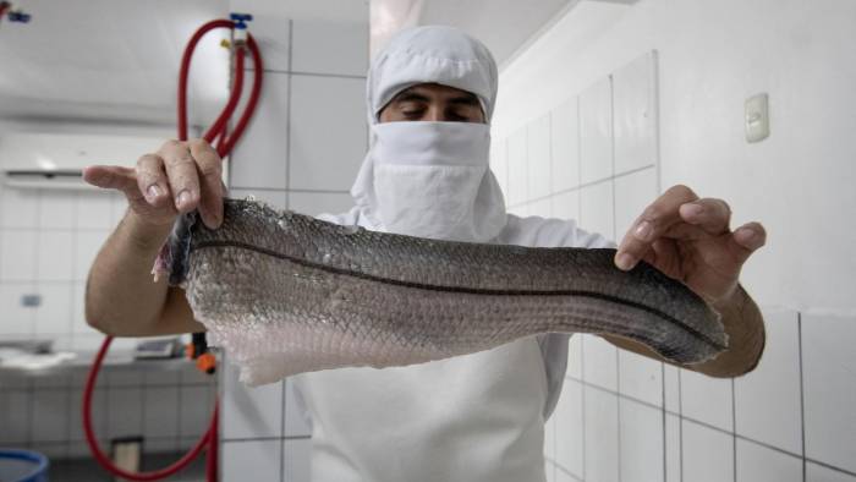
How far off is the white hairnet cap @ [432, 66] from whoever took this picture?
[A] 2.25 m
[B] 0.71 m
[C] 1.26 m
[D] 4.01 m
C
Let me know how far beyond the fish skin @ [409, 297] the white face mask @ [432, 181] sits along the viewing direction.
[A] 0.17 m
[B] 0.31 m
B
How far is pixel [674, 23] from where the picture was taken?
[A] 0.96 m
[B] 1.75 m
[C] 0.53 m
B
Estimate the camera's range to pixel [286, 333].
[A] 0.62 m
[B] 0.43 m
[C] 0.89 m
[D] 0.29 m
C
Pixel [351, 407] vs pixel [245, 80]: is the first one farther from the camera?
[A] Yes
[B] No
B
